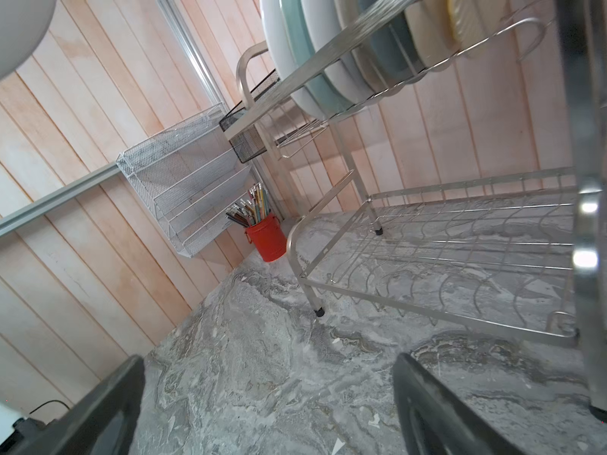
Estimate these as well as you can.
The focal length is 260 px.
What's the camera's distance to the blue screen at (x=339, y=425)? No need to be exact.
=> Not in view.
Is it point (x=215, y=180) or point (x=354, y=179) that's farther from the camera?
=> Point (x=215, y=180).
